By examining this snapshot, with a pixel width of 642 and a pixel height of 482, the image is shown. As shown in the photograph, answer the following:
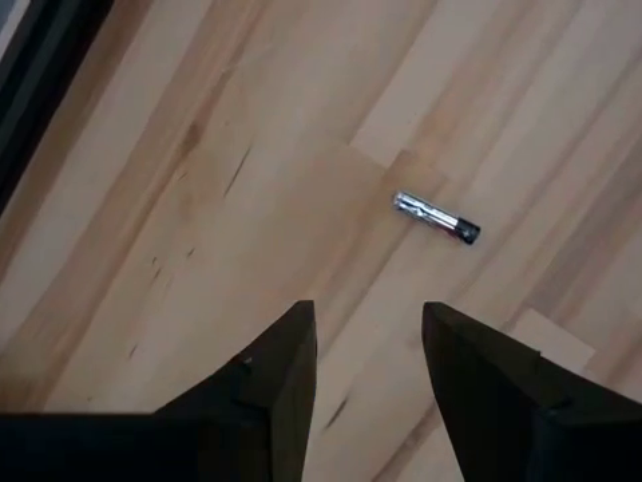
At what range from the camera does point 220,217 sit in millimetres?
217

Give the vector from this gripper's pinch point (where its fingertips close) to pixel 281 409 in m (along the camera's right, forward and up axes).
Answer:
(-0.018, -0.044, -0.005)

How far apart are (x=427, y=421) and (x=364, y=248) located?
96 mm

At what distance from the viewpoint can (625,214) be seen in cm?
20.5

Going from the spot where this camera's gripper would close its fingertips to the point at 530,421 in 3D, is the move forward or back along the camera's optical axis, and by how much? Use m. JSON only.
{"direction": "back", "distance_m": 0.050}

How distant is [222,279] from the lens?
220 mm

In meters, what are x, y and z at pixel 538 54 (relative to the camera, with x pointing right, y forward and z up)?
(0.101, 0.199, 0.087)

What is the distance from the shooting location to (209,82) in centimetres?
21.0

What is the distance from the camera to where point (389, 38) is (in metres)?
0.203

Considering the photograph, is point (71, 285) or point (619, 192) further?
point (71, 285)

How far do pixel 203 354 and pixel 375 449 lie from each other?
103mm

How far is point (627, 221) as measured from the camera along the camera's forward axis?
20.5cm

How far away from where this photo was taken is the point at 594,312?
21.1 centimetres

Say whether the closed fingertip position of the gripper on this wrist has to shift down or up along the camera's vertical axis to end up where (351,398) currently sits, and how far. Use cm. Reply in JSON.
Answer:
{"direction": "down", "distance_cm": 6.1}

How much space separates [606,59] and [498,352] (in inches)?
7.48

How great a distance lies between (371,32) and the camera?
203 millimetres

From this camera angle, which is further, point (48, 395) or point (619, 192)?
point (48, 395)

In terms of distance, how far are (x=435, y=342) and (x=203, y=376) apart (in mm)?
165

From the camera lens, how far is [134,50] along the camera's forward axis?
0.211 metres

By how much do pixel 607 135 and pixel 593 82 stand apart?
0.085ft

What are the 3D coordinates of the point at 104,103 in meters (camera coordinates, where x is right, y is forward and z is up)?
(-0.106, 0.214, 0.067)

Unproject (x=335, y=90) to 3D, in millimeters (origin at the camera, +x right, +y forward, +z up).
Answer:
(7, 207, 72)

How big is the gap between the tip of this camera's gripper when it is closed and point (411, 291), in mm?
111

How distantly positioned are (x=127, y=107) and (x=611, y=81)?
23.1cm
